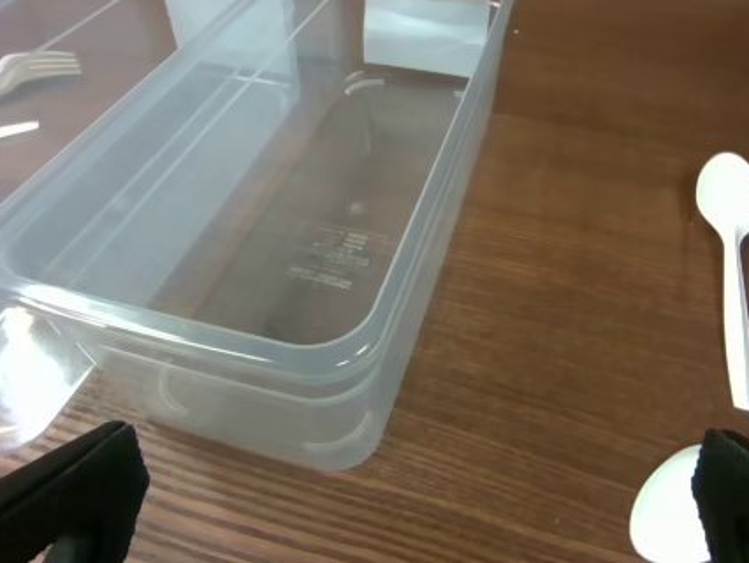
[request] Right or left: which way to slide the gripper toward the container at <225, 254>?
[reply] Confirmed: left.
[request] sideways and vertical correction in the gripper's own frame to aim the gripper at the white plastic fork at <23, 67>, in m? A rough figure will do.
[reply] Move 0.22 metres to the left and 0.03 metres up.
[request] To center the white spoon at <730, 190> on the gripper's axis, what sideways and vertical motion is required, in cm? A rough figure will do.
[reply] Aligning the claw with the white spoon at <730, 190> in the tool frame takes 18 centimetres to the right and 4 centimetres down.
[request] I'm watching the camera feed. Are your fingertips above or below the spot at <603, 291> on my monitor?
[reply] The fingertips appear below the spot at <603, 291> in the image.
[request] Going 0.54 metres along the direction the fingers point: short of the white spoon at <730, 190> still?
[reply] no
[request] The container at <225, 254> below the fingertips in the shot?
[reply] No.
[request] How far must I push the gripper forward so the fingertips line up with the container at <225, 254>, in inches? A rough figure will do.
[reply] About 8 inches.
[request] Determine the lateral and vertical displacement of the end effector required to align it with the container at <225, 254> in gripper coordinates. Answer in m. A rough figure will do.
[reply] The sideways and vertical offset from the gripper's axis to the container at <225, 254> is 0.10 metres to the left and 0.06 metres down.
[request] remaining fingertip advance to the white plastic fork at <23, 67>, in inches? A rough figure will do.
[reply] About 10 inches along the axis.
